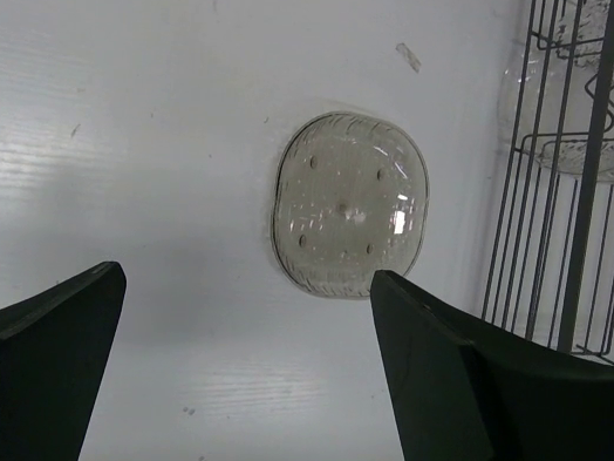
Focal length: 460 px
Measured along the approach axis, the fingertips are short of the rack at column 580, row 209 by 135 millimeters.
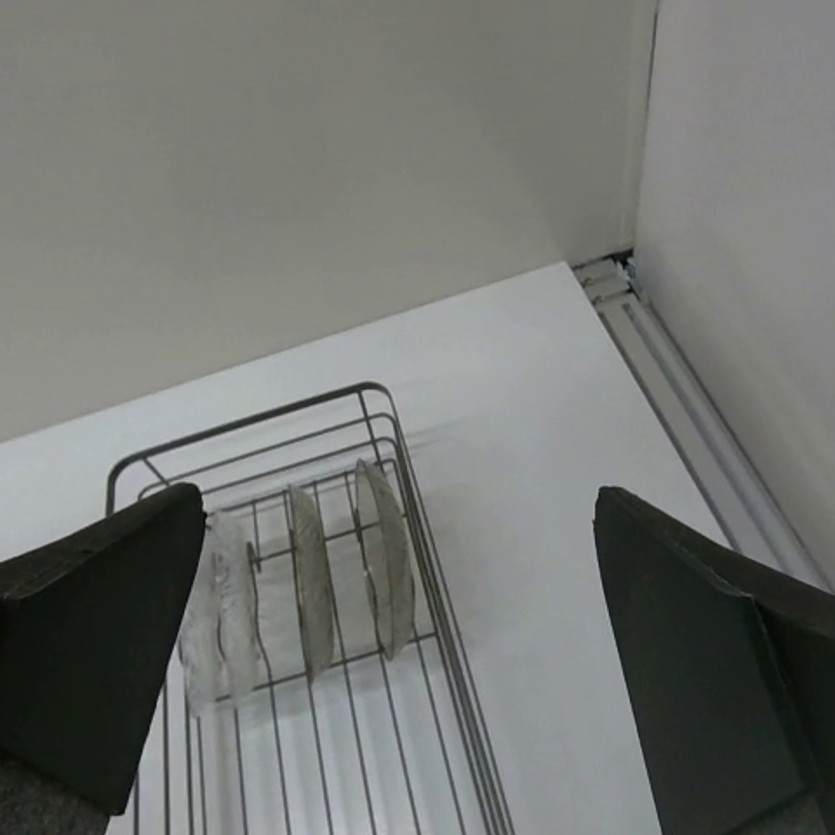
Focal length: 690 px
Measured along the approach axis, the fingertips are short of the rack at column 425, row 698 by 88 millimeters.
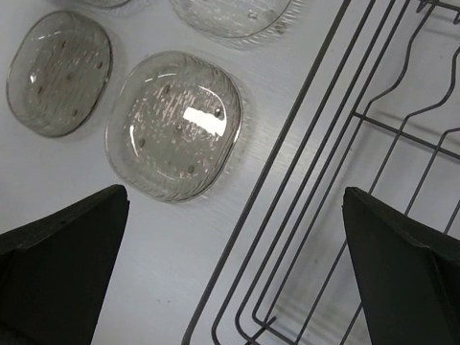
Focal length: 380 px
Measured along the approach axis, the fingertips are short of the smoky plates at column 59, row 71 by 275 millimeters.
